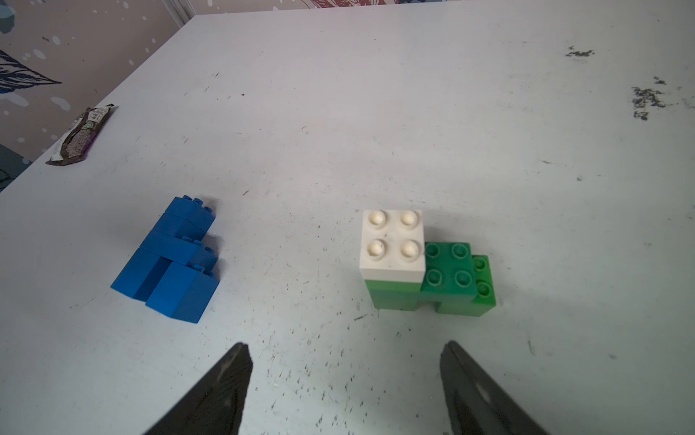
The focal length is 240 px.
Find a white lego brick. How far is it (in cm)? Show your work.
Pixel: (392, 247)
Endpoints: (360, 246), (424, 246)
Size in pixels = 424 - 360 = 64 px
True size ≈ 3.1 cm
Depth = focal length × true size / size in pixels = 240 × 3.1 / 64 = 11.6 cm
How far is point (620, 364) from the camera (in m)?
0.158
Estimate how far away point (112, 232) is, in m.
0.300
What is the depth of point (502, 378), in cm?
16.6
